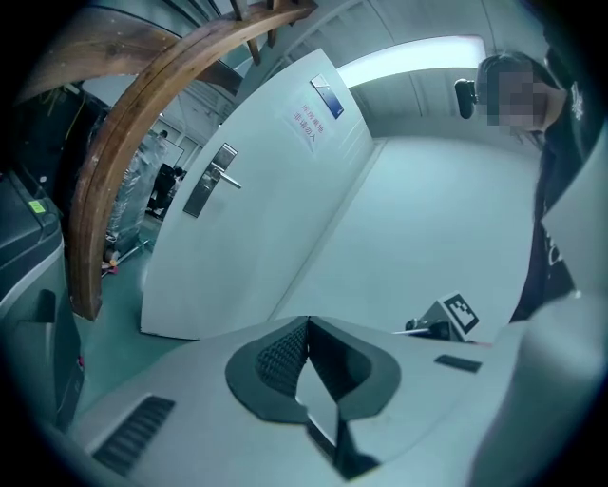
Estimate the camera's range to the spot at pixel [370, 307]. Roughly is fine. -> roughly 72 centimetres
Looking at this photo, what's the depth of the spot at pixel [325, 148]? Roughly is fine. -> roughly 80 centimetres
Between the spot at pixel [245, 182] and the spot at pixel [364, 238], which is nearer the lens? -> the spot at pixel [245, 182]
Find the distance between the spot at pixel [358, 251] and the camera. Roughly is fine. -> roughly 88 centimetres
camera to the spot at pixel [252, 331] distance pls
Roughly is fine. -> roughly 8 centimetres
